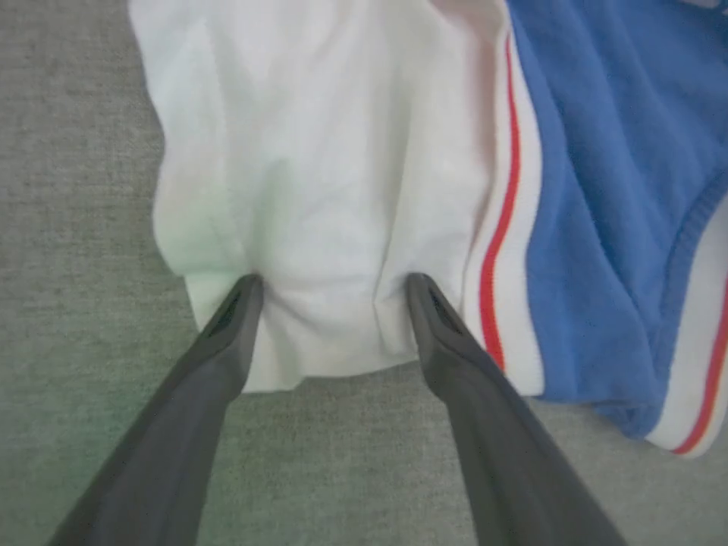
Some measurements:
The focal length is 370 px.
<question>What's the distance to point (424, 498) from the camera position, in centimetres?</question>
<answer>~10.6cm</answer>
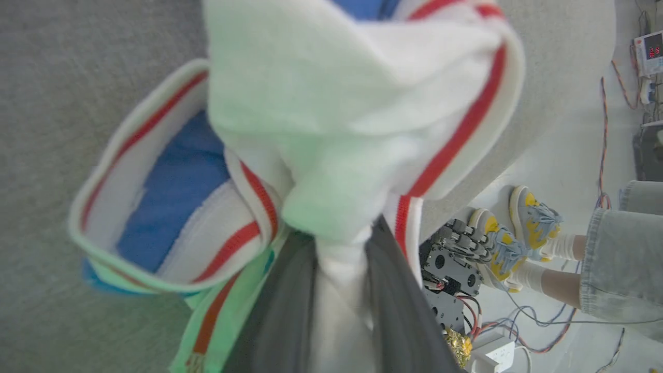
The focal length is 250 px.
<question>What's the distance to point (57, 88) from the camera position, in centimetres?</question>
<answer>~7.0cm</answer>
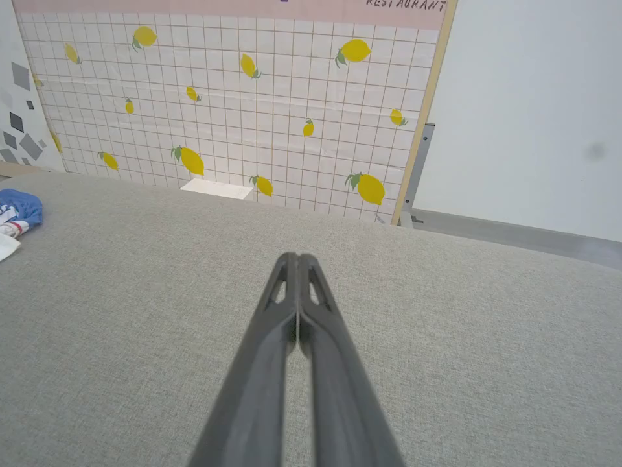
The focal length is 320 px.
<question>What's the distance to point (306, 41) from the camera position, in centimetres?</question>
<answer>~79.7cm</answer>
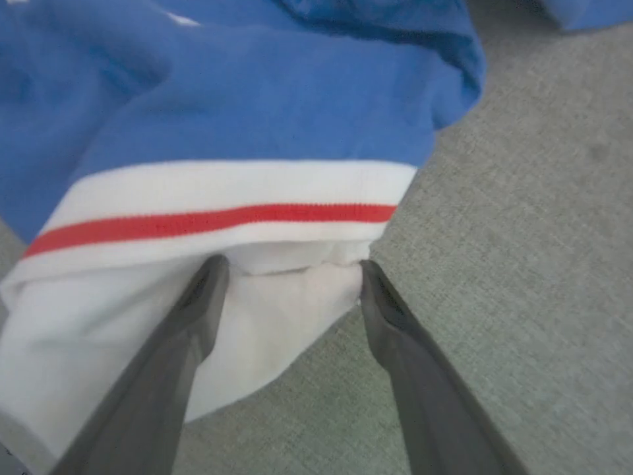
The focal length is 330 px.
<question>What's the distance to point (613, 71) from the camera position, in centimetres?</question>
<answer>~12.5cm</answer>
